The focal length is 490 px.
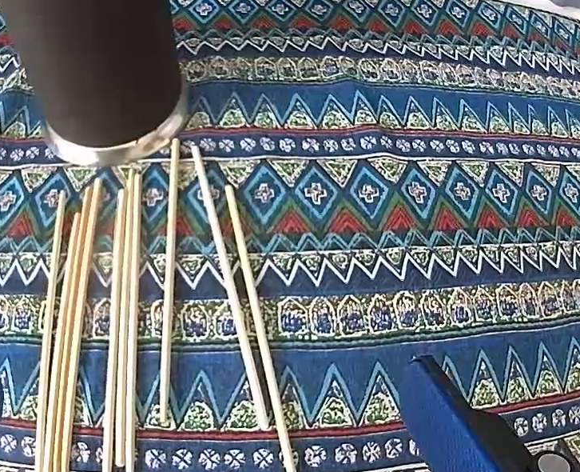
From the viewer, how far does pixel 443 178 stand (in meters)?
0.353

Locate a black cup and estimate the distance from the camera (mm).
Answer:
(87,22), 233 mm

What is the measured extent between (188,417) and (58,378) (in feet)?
0.260

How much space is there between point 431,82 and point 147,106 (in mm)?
244

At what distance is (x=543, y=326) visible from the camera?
30.3cm

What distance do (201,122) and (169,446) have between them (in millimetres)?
229

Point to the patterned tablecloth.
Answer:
[435, 269]

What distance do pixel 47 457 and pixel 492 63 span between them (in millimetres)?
482

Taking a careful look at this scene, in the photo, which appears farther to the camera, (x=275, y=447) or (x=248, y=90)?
(x=248, y=90)

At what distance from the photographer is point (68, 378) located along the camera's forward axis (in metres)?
0.254

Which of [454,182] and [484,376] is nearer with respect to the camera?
[484,376]

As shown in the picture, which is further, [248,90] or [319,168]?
[248,90]

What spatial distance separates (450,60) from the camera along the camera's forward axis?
0.419 meters

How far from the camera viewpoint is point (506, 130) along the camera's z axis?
0.385 meters

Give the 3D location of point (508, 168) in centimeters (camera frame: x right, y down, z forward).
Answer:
(17.7, -5.2, 36.4)

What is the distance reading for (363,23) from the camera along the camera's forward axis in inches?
16.97

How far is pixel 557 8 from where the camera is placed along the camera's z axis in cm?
49.0

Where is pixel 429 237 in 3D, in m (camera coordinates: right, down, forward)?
(0.096, 0.001, 0.327)

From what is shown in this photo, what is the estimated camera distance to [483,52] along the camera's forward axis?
433mm
